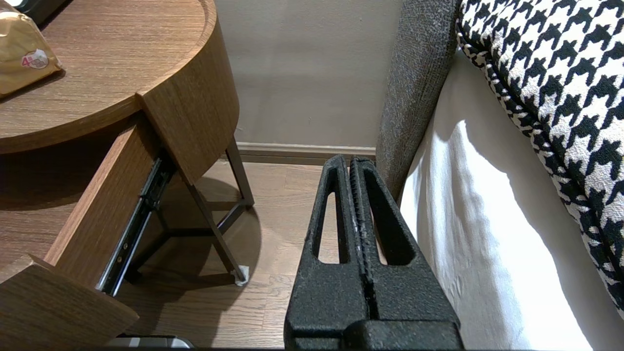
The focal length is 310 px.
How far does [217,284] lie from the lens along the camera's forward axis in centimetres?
78.7

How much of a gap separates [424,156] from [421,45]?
0.425 ft

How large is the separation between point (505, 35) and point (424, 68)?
0.111 m

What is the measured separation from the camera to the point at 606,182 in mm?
168

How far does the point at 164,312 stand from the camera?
29.24 inches

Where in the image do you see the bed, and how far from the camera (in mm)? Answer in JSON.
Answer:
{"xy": [487, 219], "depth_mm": 258}

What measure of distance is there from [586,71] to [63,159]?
0.479 meters

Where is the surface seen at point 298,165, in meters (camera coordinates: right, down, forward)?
(-0.049, -0.033, 1.038)

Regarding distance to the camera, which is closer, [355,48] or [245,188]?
[355,48]

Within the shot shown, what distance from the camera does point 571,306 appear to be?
0.195 m

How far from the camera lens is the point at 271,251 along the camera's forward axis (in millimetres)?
844

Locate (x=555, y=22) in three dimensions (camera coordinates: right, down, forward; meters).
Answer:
(0.151, -0.096, 0.192)

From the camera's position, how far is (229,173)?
100.6 centimetres

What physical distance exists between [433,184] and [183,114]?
0.290 m

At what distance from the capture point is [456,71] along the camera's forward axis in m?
0.320

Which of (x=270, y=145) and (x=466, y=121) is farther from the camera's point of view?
(x=270, y=145)

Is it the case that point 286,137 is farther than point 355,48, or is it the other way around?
point 286,137

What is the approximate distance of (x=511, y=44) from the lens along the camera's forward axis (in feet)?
0.723
